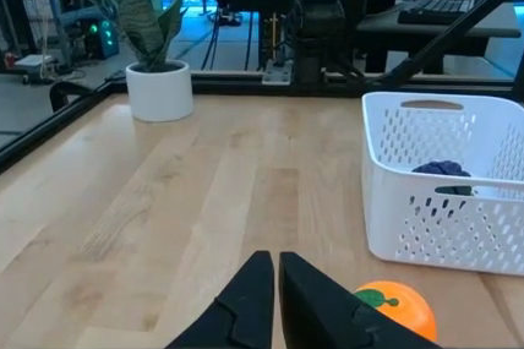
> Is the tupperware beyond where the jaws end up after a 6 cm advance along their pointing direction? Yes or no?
Yes.
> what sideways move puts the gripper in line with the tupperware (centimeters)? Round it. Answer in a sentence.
The side offset from the fingertips to the tupperware works out to 14 cm right.
